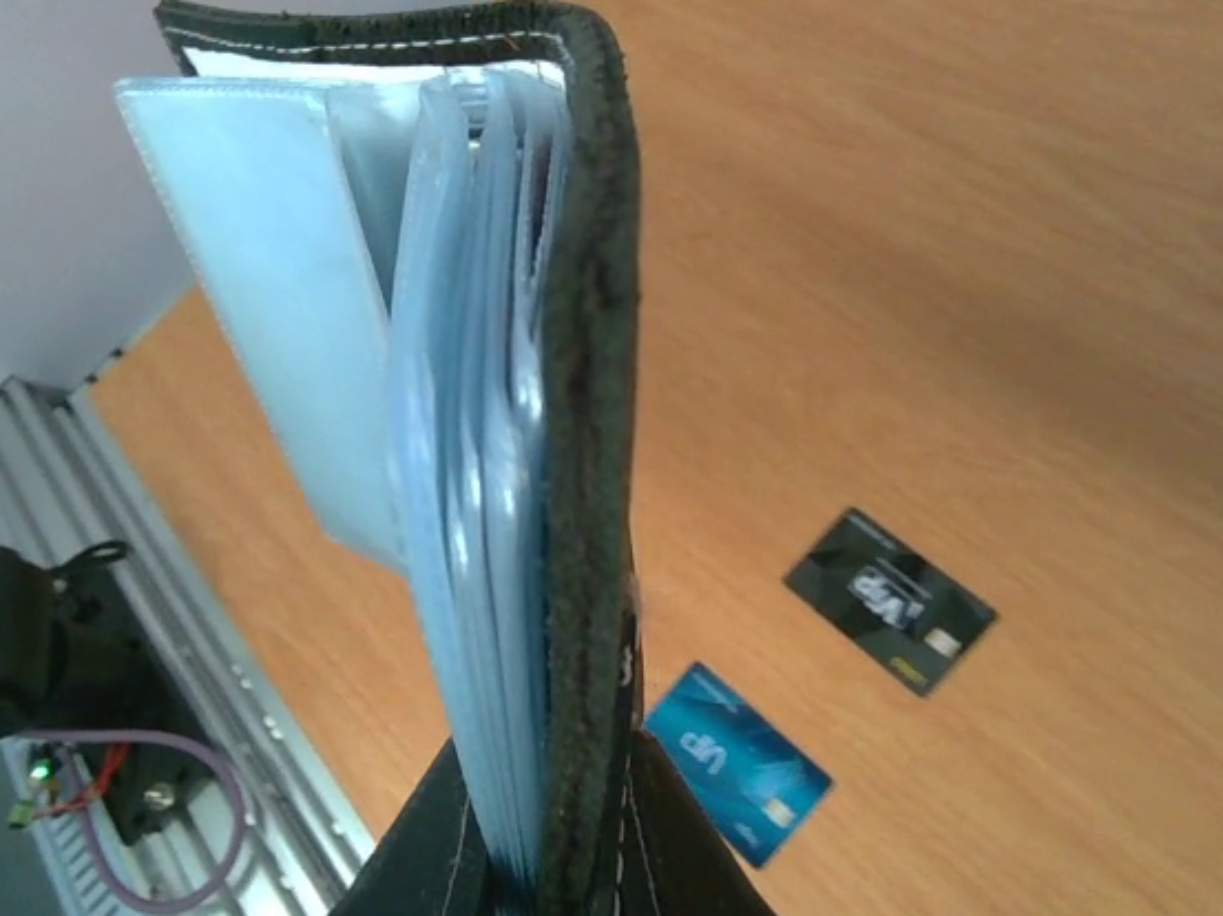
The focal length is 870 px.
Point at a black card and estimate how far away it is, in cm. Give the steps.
Location: (907, 611)
Edges: (819, 541), (960, 656)
Span in pixels = √((960 - 819)² + (656 - 541)²) = 182 px
Physical span ≈ 8.2 cm
Depth = focal length · physical span / span in pixels = 870 · 8.2 / 182 = 39.2 cm
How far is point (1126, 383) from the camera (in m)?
0.415
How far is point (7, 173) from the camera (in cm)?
61.6
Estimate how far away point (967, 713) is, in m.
0.383
